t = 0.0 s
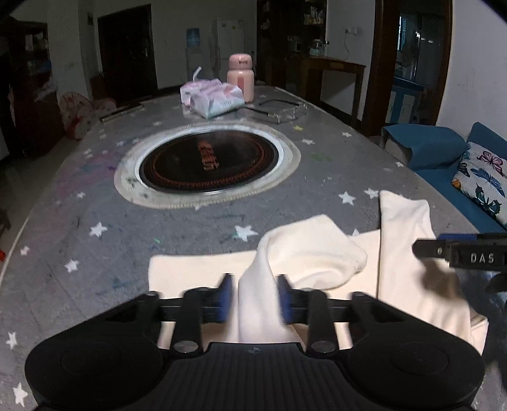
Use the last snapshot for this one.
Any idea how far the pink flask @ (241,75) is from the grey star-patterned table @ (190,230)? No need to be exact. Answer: Straight line: 521 millimetres.
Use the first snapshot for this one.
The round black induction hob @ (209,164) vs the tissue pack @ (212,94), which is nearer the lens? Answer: The round black induction hob, by the look of it.
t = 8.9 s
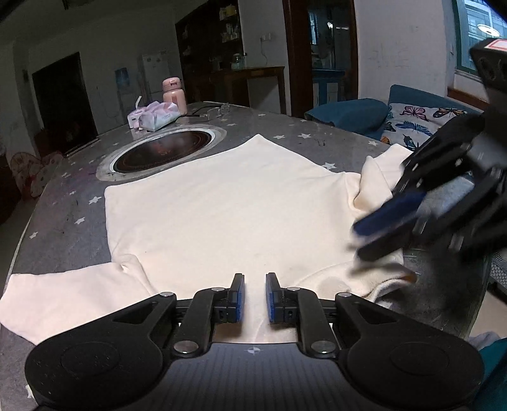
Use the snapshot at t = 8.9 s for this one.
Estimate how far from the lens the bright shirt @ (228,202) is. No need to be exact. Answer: Approximately 262 millimetres.
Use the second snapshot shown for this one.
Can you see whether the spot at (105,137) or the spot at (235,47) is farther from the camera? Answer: The spot at (235,47) is further.
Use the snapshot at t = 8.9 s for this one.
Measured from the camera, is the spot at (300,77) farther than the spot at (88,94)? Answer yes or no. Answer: no
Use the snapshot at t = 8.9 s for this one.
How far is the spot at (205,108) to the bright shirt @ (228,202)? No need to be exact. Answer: Close to 698 millimetres.
